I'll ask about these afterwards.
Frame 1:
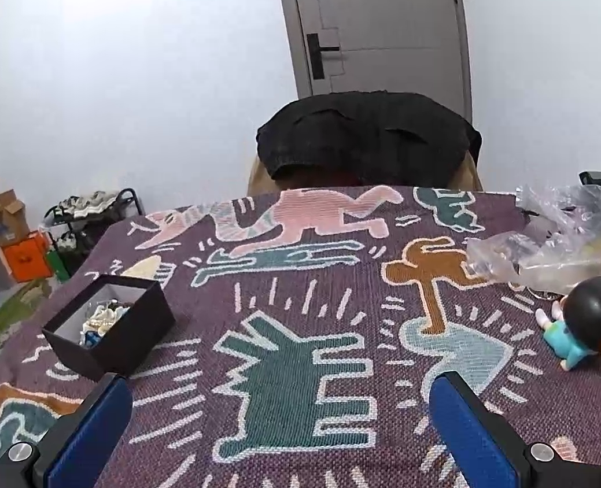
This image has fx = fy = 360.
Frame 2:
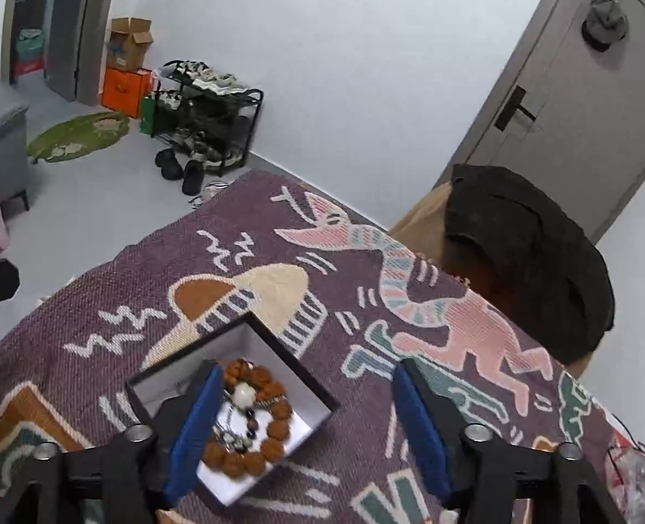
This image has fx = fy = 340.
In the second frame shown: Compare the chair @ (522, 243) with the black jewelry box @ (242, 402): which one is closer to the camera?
black jewelry box

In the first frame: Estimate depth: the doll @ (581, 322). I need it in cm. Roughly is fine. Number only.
22

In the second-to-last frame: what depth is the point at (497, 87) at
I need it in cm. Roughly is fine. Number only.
127

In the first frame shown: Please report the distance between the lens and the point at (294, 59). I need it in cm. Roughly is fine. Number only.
157

